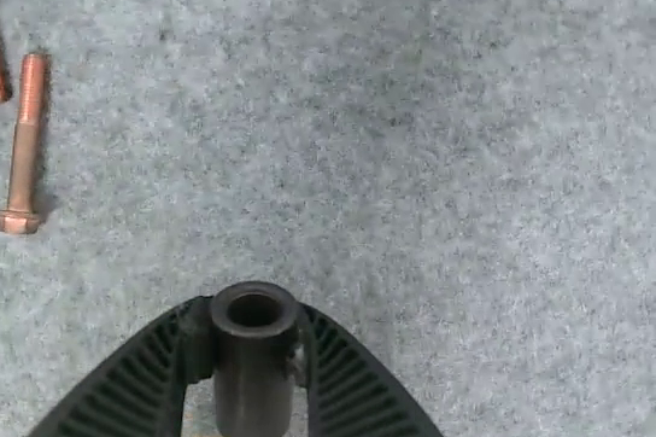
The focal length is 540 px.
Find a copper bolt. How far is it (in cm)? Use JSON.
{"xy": [19, 219], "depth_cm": 22.7}
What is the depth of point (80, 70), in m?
0.24
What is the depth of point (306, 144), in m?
0.25
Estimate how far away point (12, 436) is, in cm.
25.3
